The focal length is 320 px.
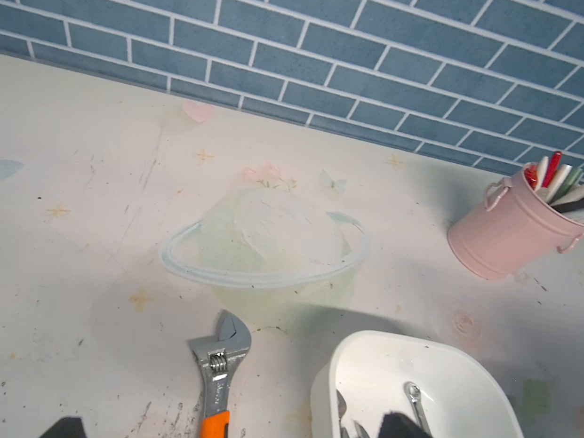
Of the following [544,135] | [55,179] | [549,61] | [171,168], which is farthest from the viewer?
[544,135]

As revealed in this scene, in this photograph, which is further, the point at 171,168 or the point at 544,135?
the point at 544,135

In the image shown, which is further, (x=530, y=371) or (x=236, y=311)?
(x=530, y=371)

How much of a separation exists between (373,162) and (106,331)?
45.9 cm

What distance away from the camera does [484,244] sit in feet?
1.52

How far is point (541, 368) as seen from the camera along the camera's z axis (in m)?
0.43

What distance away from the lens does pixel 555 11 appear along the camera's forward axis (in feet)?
1.67

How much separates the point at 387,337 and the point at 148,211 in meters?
0.27

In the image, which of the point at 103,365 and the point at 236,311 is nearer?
the point at 103,365

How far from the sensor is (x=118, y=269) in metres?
0.29

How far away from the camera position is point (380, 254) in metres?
0.44

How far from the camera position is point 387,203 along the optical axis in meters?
0.51

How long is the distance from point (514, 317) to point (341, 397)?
289 millimetres

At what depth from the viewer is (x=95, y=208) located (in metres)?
0.32

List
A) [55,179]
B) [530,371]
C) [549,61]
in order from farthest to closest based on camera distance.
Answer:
1. [549,61]
2. [530,371]
3. [55,179]

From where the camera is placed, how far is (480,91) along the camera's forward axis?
0.59 m

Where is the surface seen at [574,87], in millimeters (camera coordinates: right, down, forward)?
(426, -189, 600)

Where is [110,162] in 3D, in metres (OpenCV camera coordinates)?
(-0.229, -0.067, 0.366)

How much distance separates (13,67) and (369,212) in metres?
0.55

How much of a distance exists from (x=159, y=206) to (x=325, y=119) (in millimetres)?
352

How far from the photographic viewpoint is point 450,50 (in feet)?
1.75

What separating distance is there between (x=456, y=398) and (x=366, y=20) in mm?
454

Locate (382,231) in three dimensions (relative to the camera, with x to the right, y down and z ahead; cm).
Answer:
(11.9, 1.8, 46.9)
